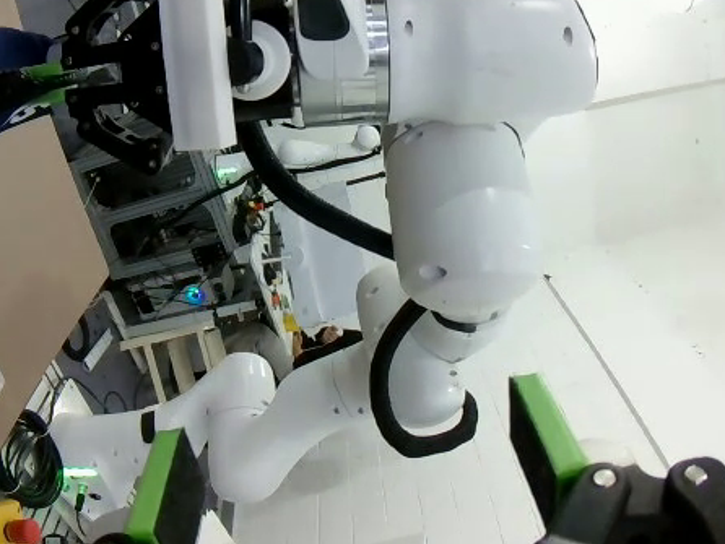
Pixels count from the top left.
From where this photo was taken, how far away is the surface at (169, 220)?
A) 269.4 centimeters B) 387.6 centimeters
A)
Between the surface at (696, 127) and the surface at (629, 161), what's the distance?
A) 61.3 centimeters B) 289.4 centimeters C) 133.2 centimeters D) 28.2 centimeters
A)
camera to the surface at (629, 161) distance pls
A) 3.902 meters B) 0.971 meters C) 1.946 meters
A)
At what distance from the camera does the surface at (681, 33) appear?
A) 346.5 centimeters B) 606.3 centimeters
A)
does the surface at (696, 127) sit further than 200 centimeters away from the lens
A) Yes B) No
A)
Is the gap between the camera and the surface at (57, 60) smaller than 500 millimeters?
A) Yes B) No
A)
